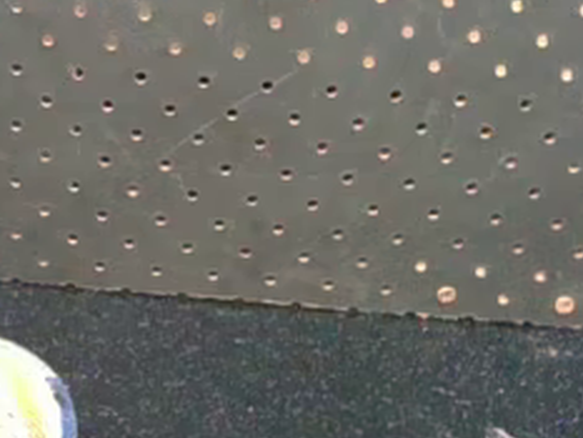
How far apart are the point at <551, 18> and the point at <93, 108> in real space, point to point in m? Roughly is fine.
0.18 m

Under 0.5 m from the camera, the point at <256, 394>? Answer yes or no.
yes

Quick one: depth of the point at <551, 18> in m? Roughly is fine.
0.34 m

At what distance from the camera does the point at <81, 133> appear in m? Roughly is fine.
0.34 m

